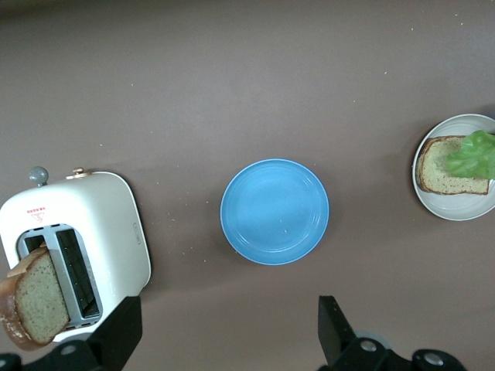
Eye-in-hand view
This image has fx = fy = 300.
### Which way should the toaster at [85, 216] be pushed to move it toward the middle of the photo, left or right? Answer in JSON.
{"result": "right"}

### When adding a border on one side to centre the toaster at [85, 216], which side is left without a border, right or left? Answer in JSON.
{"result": "right"}

